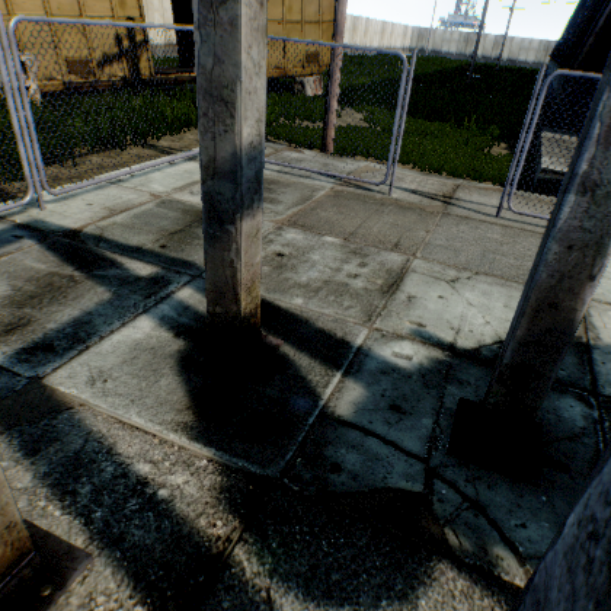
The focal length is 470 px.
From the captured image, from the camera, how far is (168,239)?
19.1 feet

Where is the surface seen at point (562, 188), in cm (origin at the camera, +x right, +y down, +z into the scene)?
(137, -62, 244)

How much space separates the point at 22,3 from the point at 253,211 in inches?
518

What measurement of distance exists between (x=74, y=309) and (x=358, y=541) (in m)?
3.25

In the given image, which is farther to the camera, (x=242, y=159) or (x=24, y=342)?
(x=24, y=342)

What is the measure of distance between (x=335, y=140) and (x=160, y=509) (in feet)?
34.0

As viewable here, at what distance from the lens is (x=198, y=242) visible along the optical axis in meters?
5.82

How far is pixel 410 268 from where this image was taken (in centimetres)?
563

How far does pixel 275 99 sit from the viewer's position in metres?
15.7

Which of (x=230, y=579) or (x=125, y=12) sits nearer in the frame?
(x=230, y=579)

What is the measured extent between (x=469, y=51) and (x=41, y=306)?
78527mm

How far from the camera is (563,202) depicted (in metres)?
2.30

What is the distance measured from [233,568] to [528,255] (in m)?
5.59

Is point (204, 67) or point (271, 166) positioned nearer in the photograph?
point (204, 67)

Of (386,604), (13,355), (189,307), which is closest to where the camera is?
(386,604)

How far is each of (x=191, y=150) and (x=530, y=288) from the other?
8545 millimetres

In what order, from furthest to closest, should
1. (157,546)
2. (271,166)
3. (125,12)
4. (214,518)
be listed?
1. (125,12)
2. (271,166)
3. (214,518)
4. (157,546)

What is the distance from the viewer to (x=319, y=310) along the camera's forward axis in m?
4.62

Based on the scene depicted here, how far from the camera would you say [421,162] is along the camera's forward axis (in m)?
10.4

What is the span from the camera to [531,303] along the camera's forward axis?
2578 millimetres

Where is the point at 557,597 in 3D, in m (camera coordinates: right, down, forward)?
(0.46, 0.53, 0.82)

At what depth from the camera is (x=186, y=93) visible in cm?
1411

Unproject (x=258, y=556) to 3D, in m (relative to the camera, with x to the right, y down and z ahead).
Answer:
(-0.25, 1.32, 2.43)
